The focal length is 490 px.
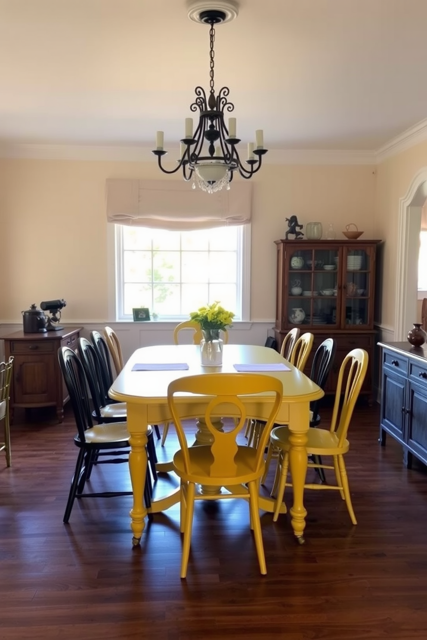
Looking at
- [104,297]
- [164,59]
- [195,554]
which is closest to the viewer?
[195,554]

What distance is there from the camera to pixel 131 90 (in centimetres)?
333

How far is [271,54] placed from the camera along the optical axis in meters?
2.78

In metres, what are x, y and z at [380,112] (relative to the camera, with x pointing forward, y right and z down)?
(3.74, 1.27, -1.57)

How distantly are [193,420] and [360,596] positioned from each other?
2.84m

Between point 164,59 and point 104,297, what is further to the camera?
point 104,297

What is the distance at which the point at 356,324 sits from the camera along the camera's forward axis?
16.2ft

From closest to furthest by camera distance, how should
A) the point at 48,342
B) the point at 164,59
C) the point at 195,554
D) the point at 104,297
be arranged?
the point at 195,554 < the point at 164,59 < the point at 48,342 < the point at 104,297

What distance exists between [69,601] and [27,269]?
363 cm

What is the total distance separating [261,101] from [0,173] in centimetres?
279

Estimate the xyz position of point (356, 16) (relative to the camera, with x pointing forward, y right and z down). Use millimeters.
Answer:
(2354, 679, -1443)

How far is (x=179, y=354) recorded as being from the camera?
11.2ft

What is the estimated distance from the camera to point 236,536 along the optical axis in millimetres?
2527

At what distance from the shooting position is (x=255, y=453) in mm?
2473

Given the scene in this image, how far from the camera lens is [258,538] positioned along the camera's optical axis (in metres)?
2.21

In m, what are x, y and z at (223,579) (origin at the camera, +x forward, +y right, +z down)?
(2.16, 0.04, 1.14)

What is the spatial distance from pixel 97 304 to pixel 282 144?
2.42 metres

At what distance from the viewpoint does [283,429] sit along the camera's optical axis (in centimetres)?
284

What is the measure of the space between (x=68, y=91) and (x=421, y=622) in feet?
11.7

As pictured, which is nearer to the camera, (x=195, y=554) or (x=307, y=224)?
(x=195, y=554)

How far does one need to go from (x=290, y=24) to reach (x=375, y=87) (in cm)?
107

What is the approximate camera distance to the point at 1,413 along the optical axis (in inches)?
129

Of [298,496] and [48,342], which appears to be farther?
[48,342]
